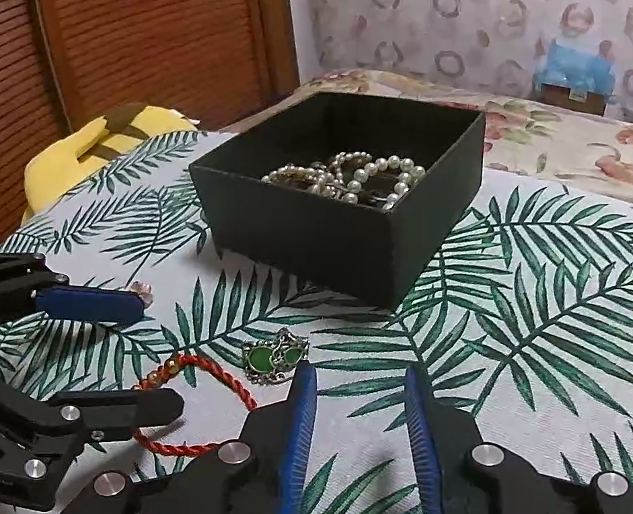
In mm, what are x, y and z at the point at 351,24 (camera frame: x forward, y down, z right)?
(1998, -1268, 160)

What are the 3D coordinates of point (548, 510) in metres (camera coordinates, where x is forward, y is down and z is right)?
(0.057, 0.047, 0.042)

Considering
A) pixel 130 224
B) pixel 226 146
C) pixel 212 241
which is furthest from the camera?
pixel 130 224

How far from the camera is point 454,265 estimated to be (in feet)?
0.690

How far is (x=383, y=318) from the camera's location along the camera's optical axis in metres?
0.191

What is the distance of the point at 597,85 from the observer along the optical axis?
55.77 inches

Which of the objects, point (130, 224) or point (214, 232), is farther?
point (130, 224)

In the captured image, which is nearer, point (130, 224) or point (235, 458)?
point (235, 458)

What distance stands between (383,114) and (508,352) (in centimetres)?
17.9

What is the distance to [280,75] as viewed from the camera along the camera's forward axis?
138.7 cm

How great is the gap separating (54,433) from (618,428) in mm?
209

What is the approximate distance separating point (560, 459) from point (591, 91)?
1.874 metres

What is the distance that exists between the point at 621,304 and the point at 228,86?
1.261 m

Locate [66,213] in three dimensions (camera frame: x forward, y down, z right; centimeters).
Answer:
(35.1, -4.4, -24.6)

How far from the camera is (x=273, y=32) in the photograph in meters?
1.344

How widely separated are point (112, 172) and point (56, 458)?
1.195 feet

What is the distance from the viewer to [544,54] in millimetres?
1582

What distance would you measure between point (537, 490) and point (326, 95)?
0.282 metres

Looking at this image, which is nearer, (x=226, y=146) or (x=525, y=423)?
(x=525, y=423)

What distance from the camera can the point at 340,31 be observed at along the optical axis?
2.053 meters

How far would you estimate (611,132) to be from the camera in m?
0.944

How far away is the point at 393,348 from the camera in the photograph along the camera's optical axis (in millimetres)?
176

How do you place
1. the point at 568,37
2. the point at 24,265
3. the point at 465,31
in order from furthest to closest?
1. the point at 465,31
2. the point at 568,37
3. the point at 24,265
